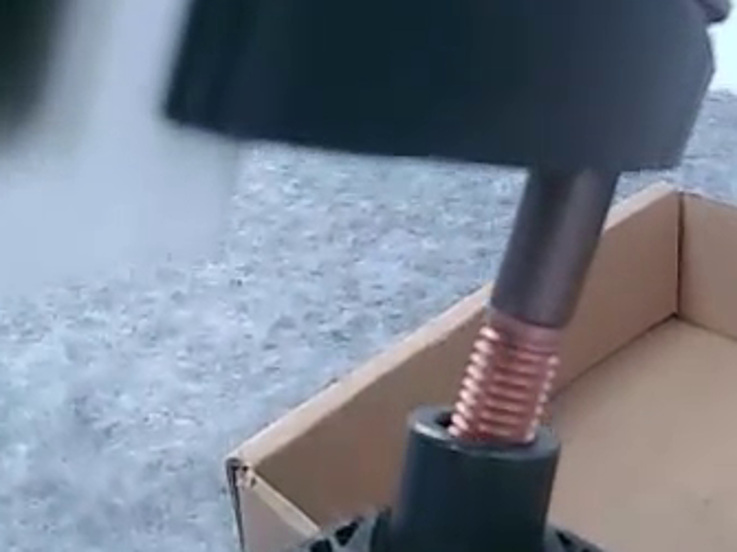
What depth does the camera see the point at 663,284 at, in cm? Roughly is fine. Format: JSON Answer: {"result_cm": 26}
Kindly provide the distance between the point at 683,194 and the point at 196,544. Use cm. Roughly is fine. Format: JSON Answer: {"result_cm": 15}
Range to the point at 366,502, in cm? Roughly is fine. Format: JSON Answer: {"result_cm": 19}
